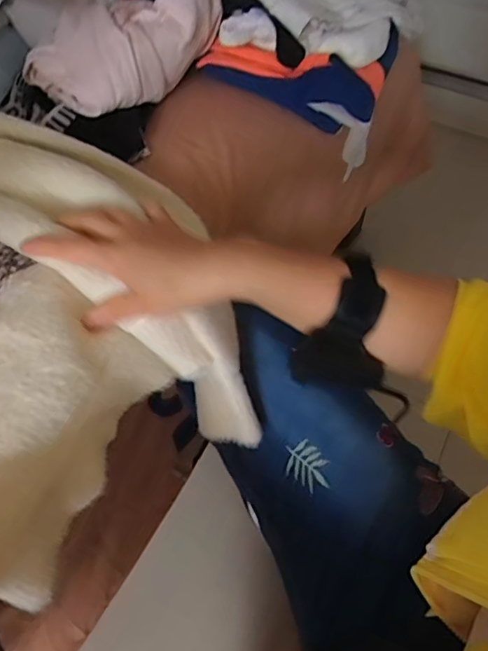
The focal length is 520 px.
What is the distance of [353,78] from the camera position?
0.618 meters

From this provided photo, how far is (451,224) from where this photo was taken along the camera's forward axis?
1.647m

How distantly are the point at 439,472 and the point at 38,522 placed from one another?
1.116 ft

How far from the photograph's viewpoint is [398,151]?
146.7 cm

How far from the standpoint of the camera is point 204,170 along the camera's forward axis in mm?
545

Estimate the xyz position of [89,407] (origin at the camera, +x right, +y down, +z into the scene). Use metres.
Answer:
(-0.118, 0.062, 0.403)

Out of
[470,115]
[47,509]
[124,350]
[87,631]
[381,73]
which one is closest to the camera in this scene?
[47,509]

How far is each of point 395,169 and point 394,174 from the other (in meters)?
0.026

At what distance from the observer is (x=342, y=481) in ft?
1.481

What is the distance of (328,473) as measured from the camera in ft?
1.490

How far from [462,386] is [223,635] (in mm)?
530

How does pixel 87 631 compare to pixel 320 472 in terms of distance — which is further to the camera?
pixel 87 631

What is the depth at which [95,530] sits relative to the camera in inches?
21.63

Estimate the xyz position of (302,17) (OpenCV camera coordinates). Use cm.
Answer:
(6.5, -34.1, 56.9)

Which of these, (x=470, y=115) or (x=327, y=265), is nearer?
(x=327, y=265)

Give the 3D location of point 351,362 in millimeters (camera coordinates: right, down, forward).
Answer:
(85, 29, 414)

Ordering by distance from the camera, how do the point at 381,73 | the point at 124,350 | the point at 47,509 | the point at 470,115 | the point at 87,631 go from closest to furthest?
1. the point at 47,509
2. the point at 124,350
3. the point at 87,631
4. the point at 381,73
5. the point at 470,115

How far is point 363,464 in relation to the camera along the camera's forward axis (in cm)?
45.1

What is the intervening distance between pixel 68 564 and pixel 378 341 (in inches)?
14.91

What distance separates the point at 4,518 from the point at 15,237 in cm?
21.3

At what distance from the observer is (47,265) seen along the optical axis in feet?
1.382

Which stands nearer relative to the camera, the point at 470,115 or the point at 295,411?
the point at 295,411

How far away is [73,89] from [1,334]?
0.268 m
